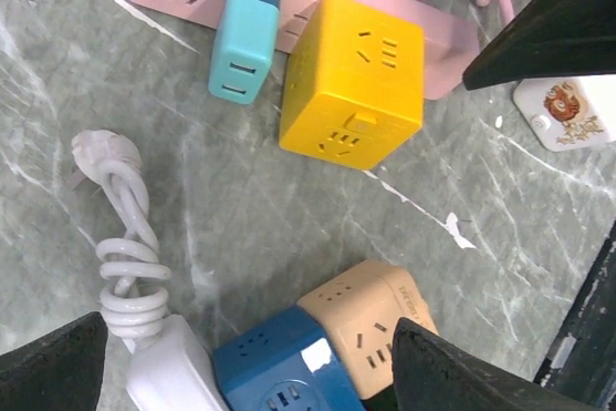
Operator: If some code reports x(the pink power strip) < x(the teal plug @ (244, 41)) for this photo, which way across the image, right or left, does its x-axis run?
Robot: left
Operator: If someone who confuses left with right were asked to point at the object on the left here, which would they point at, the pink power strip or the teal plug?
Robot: the pink power strip
